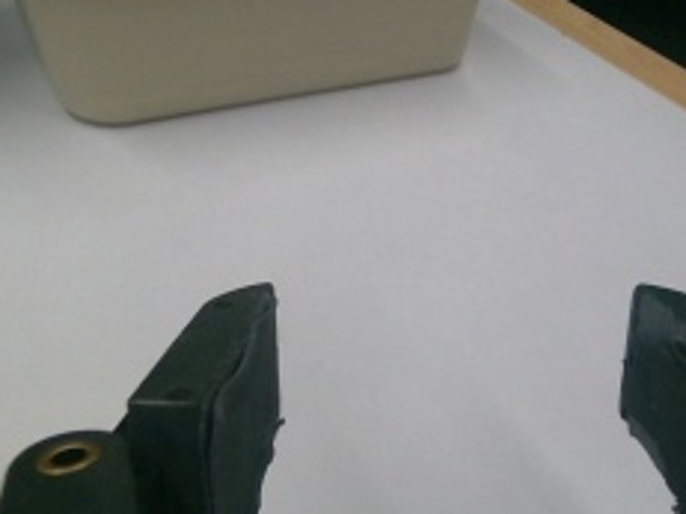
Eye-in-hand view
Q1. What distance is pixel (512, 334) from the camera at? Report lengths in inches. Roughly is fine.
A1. 10

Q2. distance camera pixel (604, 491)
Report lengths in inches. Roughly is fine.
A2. 8

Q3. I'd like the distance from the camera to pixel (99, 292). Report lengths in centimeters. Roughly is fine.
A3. 26

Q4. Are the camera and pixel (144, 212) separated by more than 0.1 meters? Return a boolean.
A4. true

